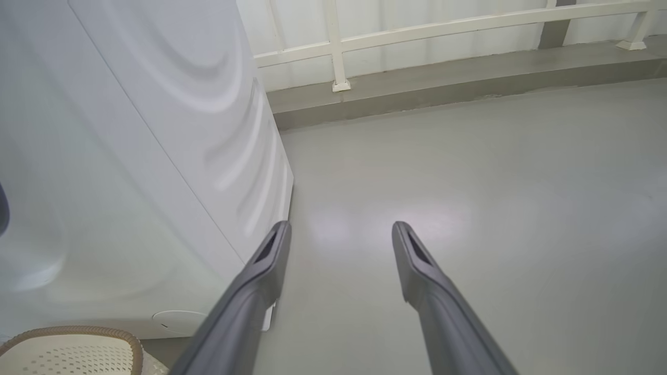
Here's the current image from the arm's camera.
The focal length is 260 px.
Point to the basket, then give the depth in mm.
(73, 333), 351 mm
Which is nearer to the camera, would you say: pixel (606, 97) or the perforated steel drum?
not in this picture
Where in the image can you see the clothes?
not in view
